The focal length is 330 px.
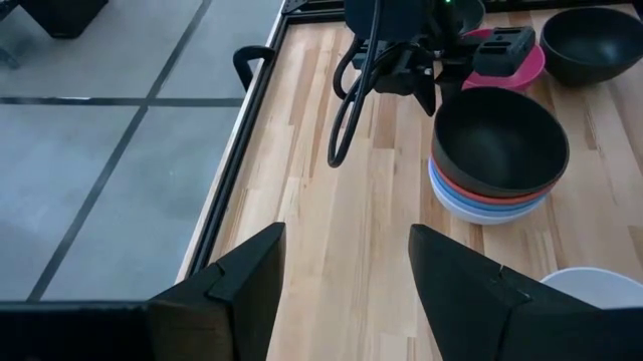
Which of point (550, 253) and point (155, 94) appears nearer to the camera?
point (550, 253)

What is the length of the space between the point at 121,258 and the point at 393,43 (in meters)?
1.716

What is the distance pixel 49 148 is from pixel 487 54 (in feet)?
8.690

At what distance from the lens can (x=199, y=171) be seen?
1.756 m

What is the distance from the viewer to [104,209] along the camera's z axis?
68.75 inches

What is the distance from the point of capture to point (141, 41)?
102.56 inches

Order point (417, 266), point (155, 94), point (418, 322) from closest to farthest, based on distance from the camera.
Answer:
point (417, 266)
point (418, 322)
point (155, 94)

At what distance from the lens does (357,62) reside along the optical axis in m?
0.383

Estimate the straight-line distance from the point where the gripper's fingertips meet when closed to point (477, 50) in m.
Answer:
0.263

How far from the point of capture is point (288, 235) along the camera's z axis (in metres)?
0.514

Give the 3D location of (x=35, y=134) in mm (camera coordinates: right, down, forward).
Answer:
(-1963, -331, 2194)

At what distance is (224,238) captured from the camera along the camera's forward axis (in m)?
0.530

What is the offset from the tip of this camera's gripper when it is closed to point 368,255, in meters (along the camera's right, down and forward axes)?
(0.055, 0.086, 0.366)

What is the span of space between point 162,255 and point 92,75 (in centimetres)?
180.4

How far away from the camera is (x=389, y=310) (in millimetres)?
431

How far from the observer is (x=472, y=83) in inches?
20.23

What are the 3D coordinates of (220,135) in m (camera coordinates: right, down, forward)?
(-0.593, -0.273, 1.872)

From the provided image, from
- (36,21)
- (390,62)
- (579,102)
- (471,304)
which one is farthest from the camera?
(36,21)

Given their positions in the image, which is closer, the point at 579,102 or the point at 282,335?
the point at 282,335

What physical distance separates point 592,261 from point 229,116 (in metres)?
1.848

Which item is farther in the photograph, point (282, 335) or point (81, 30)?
point (81, 30)

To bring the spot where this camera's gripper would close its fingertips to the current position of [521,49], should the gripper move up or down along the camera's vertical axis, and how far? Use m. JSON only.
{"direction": "up", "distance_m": 0.135}

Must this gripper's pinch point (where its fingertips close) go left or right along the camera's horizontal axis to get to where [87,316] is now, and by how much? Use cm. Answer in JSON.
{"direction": "left", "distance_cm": 3.6}

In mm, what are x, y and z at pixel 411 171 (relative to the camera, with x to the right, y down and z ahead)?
(144, -19, 536)

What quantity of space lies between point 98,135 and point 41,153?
39.0 cm

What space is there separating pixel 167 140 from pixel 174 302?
2.107 metres

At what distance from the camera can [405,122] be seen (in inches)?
23.27
